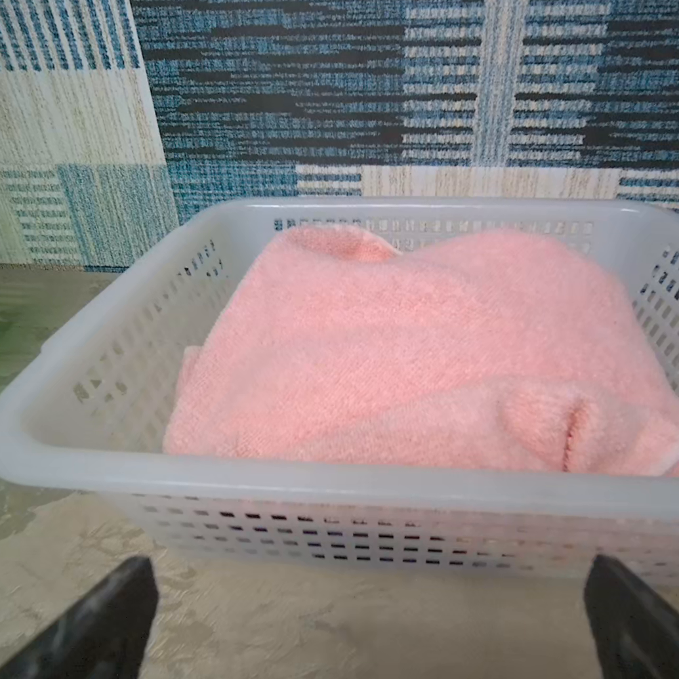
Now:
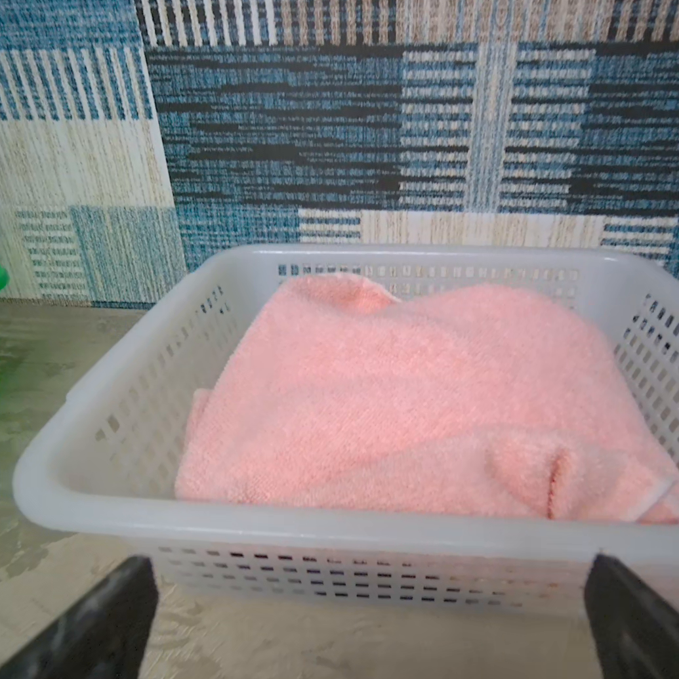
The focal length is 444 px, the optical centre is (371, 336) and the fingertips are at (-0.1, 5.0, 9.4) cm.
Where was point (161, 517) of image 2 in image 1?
[143, 471]
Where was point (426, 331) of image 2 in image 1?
[431, 277]
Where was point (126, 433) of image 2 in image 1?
[109, 389]
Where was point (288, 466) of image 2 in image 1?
[282, 421]
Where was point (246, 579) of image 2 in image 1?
[240, 541]
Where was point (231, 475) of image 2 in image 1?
[221, 432]
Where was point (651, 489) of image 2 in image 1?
[675, 445]
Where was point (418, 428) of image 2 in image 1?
[422, 379]
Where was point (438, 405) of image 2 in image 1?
[445, 355]
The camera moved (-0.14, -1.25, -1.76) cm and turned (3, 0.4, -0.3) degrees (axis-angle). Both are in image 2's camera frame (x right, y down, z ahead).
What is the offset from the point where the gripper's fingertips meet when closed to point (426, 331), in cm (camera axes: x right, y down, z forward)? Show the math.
Same point in image 1: (431, 277)
Lens distortion: small, but non-square pixels can throw off triangulation
Estimated depth ~ 22.7 cm
Right of the camera = (x - centre x) * depth / focal length = (426 - 371) * 22.7 / 444 = 2.8 cm
Down from the camera = (y - centre y) * depth / focal length = (331 - 336) * 22.7 / 444 = -0.3 cm
From the fingertips = (right, down, depth) - fingertips = (2.8, -0.3, 22.7) - (-0.1, 5.0, 9.4) = (2.9, -5.3, 13.3) cm
Would the fingertips close on that exact spot? no
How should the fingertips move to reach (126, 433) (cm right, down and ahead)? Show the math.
Same point in image 1: (109, 389)
Lens distortion: small
Without the rotation = (109, 389) rotated by (-3, -0.4, 0.3) degrees = (102, 412)
Shift in x = 102 - 126 = -24 px
Pixels from centre = 102 - 371 = -269 px
Depth = (focal length * move right - pixels from centre * move ahead) / shift = (444 * (-0.14) - (-269) * (-1.76)) / (-24) = (-62.16 - 473.44) / (-24) = -535.6 / (-24) = 22.3 cm
Right of the camera ~ -12.3 cm
Down from the camera ~ 4.6 cm
From the fingertips = (right, down, depth) - fingertips = (-12.3, 4.6, 22.3) - (-0.1, 5.0, 9.4) = (-12.2, -0.4, 12.9) cm
Would the fingertips close on that exact spot? no
